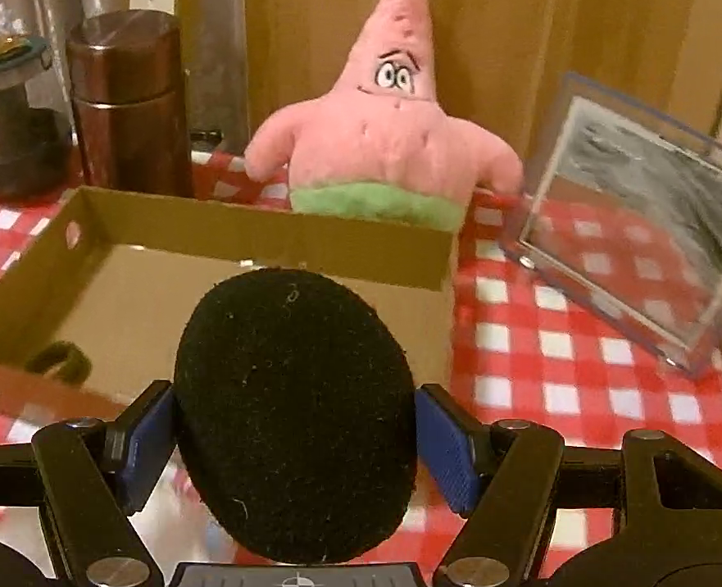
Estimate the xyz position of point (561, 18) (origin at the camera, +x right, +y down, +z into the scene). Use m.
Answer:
(0.193, -0.251, 0.510)

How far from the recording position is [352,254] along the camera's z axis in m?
0.507

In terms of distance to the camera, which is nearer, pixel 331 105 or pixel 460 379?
pixel 460 379

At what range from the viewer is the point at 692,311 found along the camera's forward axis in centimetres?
43.9

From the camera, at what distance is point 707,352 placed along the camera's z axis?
0.434 m

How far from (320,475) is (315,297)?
4.5 cm

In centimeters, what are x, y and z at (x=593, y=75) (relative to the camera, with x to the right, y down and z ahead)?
(23.1, -20.6, 53.9)

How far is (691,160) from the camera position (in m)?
0.417

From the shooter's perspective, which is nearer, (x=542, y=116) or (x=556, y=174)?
(x=556, y=174)

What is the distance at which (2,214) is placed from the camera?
56.0 cm

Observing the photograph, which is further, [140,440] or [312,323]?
[312,323]

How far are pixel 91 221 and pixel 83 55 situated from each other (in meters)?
0.152

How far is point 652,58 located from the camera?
514 mm

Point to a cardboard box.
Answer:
(217,273)

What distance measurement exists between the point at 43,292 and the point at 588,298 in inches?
18.14

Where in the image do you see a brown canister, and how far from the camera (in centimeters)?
(131, 109), 48.8 centimeters

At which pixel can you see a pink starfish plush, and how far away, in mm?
(385, 125), 472 mm

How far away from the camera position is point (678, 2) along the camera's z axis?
472 mm

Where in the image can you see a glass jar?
(8,129)

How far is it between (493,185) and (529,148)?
11.3 cm

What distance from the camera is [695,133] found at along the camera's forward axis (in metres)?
0.411

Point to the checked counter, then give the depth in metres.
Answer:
[586,371], 0.461 metres
